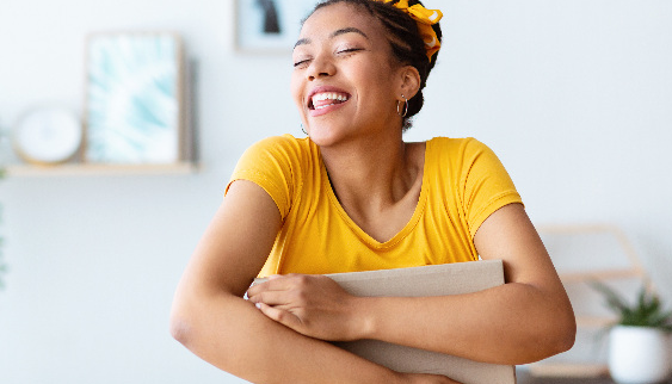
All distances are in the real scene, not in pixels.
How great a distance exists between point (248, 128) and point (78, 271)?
32.1 inches

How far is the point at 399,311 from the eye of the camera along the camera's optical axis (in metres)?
1.00

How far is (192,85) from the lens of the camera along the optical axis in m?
2.86

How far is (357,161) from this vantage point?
3.94ft

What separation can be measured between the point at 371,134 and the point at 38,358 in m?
2.16

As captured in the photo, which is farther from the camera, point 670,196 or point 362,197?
point 670,196

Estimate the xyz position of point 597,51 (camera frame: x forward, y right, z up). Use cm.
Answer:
(283, 96, 51)

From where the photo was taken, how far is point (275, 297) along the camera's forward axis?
100cm

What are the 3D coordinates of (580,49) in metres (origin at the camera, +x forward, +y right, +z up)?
(2.83, 0.90, 0.52)

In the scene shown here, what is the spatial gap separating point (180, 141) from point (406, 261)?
71.0 inches

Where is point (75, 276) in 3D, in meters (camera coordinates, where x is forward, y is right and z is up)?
(2.90, -0.95, -0.31)

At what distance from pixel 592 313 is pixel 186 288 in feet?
7.08

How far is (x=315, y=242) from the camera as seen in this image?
1.13 meters

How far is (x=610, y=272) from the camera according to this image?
2772 millimetres

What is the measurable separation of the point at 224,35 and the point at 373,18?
1723mm

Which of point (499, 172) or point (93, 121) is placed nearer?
point (499, 172)

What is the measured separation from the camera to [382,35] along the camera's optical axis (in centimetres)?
123

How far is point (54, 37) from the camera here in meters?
2.86

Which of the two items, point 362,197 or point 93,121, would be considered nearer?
point 362,197

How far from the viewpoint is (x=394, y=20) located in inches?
49.5

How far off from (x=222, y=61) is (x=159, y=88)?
9.9 inches
